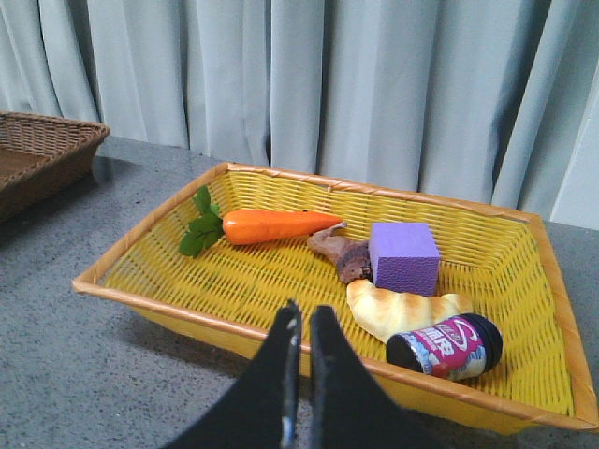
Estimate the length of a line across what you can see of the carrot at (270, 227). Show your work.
Physical size ~ 12.3 cm
Opposite edges: (223, 227), (329, 227)
Size in the image = 329 - 223 = 106 px
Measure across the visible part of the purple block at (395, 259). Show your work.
Physical size ~ 6.4 cm
Opposite edges: (371, 259), (439, 259)
Size in the image = 439 - 371 = 68 px
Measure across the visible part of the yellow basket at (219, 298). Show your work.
Physical size ~ 38.7 cm
Opposite edges: (123, 237), (579, 337)
Size in the image = sqrt((579 - 123)**2 + (337 - 237)**2) = 467 px
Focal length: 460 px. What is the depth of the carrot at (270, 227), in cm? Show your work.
Distance from the camera = focal length * physical size / size in the image = 460 * 12.3 / 106 = 53.4 cm
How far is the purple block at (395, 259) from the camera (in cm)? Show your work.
Distance from the camera = focal length * physical size / size in the image = 460 * 6.4 / 68 = 43.3 cm
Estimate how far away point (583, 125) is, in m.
0.59
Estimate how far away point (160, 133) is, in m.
0.81
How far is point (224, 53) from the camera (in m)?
0.67
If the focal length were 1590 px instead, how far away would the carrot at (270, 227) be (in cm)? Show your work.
Distance from the camera = focal length * physical size / size in the image = 1590 * 12.3 / 106 = 184.5 cm
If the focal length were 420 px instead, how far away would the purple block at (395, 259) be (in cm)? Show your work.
Distance from the camera = focal length * physical size / size in the image = 420 * 6.4 / 68 = 39.5 cm
